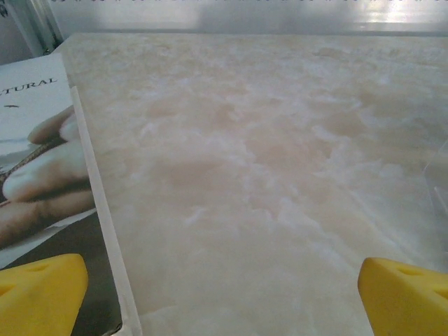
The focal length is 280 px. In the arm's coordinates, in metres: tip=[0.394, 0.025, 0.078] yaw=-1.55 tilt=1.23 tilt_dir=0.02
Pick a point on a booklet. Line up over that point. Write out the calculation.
Booklet: at (41, 175)
Spot straight below the gripper: (220, 327)
Offset right in the picture ≈ -0.105 m
Offset up in the picture ≈ 0.067 m
Picture right, in the arm's axes = (cos(yaw), sin(yaw)) = (cos(-1.55), sin(-1.55)) = (0.021, -1.000)
Picture up, in the arm's axes = (-sin(yaw), cos(yaw)) = (1.000, 0.021)
Move = offset right · picture right + offset up · picture up = -0.105 · (0.021, -1.000) + 0.067 · (1.000, 0.021) = (0.065, 0.106) m
Target = tip + move = (0.394, 0.025) + (0.065, 0.106) = (0.459, 0.131) m
Distance to move = √(0.065² + 0.106²) = 0.124 m
Lined up already (within 0.02 m)? 0.124 ≥ 0.02, so no
